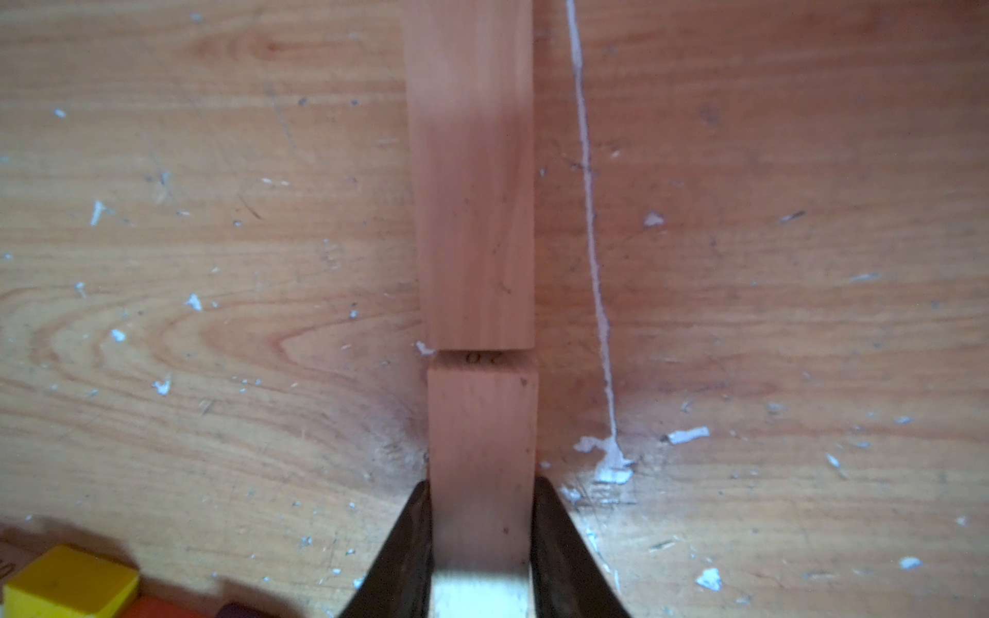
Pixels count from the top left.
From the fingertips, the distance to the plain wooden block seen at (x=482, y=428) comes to 1 in.
